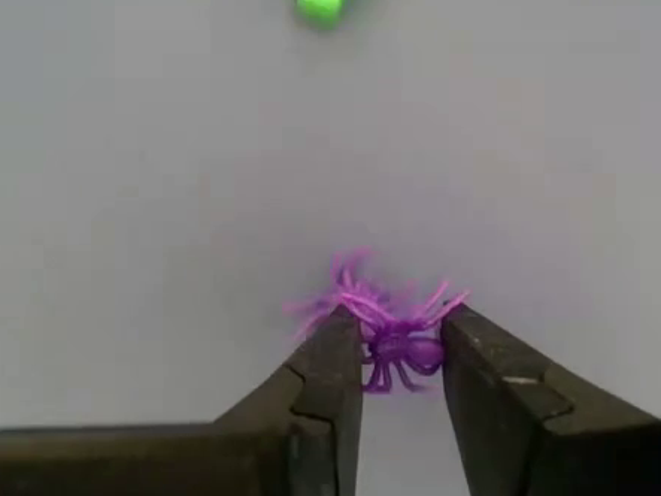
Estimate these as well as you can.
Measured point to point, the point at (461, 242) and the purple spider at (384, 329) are forty-one millimetres apart.
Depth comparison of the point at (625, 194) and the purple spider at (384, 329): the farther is the point at (625, 194).
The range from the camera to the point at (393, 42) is one hundred twenty-seven millimetres.
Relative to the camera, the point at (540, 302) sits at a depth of one hundred twenty-nine millimetres.
